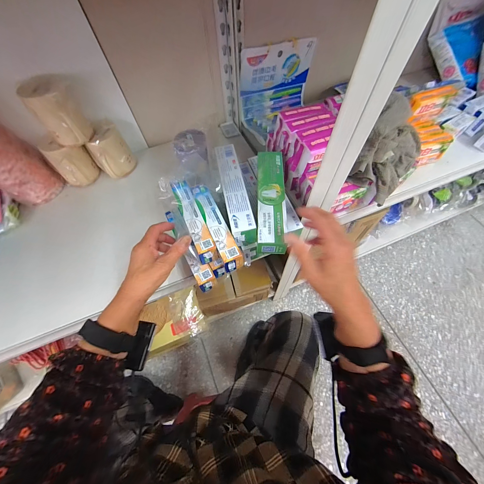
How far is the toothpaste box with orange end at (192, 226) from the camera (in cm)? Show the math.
Edge pixels: (176, 181), (211, 261)
Real size ≈ 17.1 cm
Size in the image = √((211 − 176)² + (261 − 181)²) = 87 px
Focal length ≈ 220 px
Distance = focal length × real size ÷ size in the image = 220 × 17.1 ÷ 87 = 43.2 cm
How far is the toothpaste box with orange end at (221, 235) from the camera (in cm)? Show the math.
Edge pixels: (200, 185), (236, 269)
Real size ≈ 17.6 cm
Size in the image = √((236 − 200)² + (269 − 185)²) = 91 px
Distance = focal length × real size ÷ size in the image = 220 × 17.6 ÷ 91 = 42.5 cm
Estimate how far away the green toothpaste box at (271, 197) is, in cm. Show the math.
Edge pixels: (272, 152), (271, 254)
Real size ≈ 20.3 cm
Size in the image = √((272 − 271)² + (254 − 152)²) = 102 px
Distance = focal length × real size ÷ size in the image = 220 × 20.3 ÷ 102 = 43.8 cm
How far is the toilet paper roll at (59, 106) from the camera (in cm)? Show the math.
Edge pixels: (31, 77), (88, 141)
Real size ≈ 18.3 cm
Size in the image = √((88 − 31)² + (141 − 77)²) = 86 px
Distance = focal length × real size ÷ size in the image = 220 × 18.3 ÷ 86 = 46.8 cm
